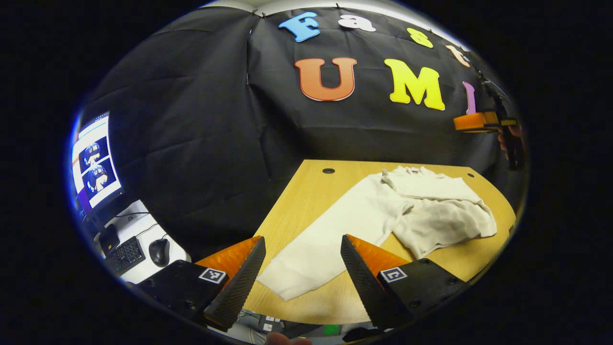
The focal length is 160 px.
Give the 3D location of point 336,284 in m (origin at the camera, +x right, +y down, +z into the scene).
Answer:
(0.051, 0.204, 0.188)

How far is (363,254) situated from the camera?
0.325ft

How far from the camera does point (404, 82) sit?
0.52 metres

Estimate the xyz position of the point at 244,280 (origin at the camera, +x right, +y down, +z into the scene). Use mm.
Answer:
(-41, 79, 73)

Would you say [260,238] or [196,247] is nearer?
[260,238]

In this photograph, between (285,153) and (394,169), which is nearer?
(394,169)

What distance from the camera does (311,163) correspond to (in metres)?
0.72

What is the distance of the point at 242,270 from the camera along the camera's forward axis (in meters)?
0.08

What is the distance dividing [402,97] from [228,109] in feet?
2.83

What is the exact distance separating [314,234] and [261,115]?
2.367ft

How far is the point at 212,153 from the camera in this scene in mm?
592

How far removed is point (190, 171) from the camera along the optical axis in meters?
0.52

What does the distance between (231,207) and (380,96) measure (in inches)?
39.12

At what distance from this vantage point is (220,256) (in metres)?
0.09

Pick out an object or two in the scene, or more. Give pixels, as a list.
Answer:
- bright monitor [93, 160]

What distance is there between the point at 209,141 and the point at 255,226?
60.2cm

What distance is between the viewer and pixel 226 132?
62.1cm

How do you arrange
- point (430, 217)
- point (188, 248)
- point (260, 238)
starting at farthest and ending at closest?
point (188, 248) > point (430, 217) > point (260, 238)
